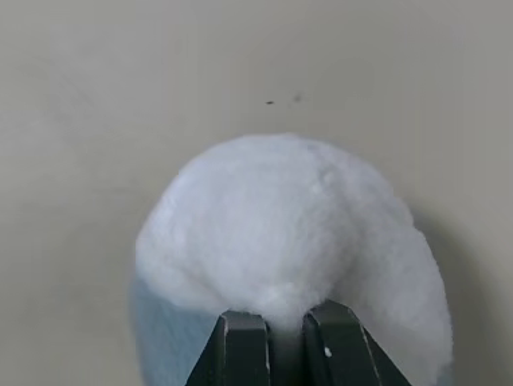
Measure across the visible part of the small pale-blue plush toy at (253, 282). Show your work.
Actual span ≈ 6.5 cm
Endpoints: (132, 288), (438, 274)
Span in pixels = √((438 − 132)² + (288 − 274)²) = 306 px
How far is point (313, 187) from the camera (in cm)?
9.8
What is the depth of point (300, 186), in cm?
9.8
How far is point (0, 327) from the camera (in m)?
0.18
